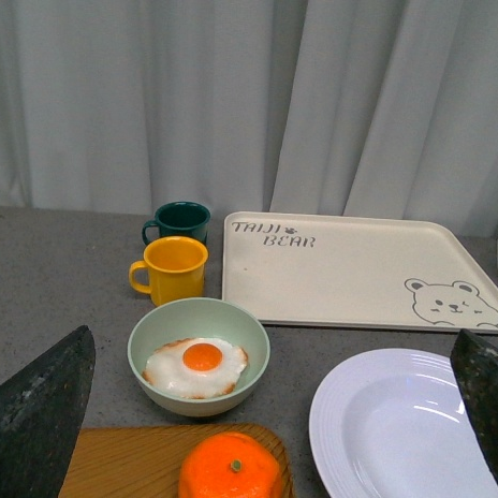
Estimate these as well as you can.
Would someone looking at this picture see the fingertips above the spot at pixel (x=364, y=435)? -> Yep.
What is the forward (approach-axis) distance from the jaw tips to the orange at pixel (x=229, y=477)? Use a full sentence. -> Only counting the approach direction, the orange at pixel (x=229, y=477) is forward of the fingertip plane by 97 millimeters.
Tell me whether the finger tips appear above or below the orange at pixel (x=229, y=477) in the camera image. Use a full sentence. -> The finger tips appear above the orange at pixel (x=229, y=477) in the camera image.
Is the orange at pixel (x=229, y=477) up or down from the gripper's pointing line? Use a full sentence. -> In the gripper frame, the vertical direction toward the orange at pixel (x=229, y=477) is down.
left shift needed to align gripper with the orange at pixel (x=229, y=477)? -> Yep
